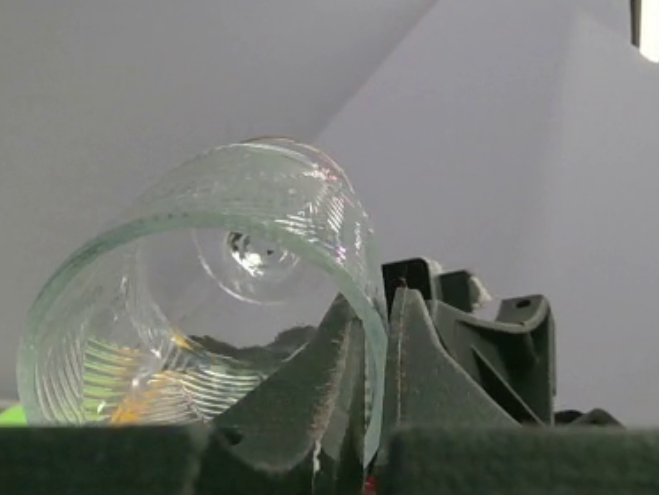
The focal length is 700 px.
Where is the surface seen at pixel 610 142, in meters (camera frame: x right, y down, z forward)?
(0.365, -0.136, 0.862)

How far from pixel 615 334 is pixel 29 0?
0.72 m

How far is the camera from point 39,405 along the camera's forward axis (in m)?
0.15

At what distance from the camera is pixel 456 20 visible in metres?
1.00

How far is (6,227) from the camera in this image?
82.2 centimetres

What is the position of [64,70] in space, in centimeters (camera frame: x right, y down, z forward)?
(-26.5, -17.9, 72.6)

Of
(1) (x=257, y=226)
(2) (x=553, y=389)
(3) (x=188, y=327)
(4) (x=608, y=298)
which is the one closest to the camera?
(1) (x=257, y=226)

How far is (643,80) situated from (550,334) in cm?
69.7

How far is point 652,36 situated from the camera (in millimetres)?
3230

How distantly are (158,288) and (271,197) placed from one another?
49 mm

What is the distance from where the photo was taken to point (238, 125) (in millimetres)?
945

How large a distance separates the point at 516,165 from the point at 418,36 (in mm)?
259

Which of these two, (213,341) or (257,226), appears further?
(213,341)

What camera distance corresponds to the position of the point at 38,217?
2.760ft

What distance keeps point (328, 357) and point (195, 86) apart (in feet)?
2.60

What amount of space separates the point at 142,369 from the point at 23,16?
59.7 centimetres

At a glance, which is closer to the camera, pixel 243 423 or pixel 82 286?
pixel 243 423

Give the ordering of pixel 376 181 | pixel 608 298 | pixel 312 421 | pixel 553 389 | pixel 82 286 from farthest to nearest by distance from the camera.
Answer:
1. pixel 376 181
2. pixel 608 298
3. pixel 553 389
4. pixel 82 286
5. pixel 312 421

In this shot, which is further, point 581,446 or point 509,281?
point 509,281

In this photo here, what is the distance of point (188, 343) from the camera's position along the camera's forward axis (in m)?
0.18

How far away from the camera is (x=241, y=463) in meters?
0.04

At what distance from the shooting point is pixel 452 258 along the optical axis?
36.60 inches

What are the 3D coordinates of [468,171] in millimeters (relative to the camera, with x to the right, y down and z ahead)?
(193, -105, 944)
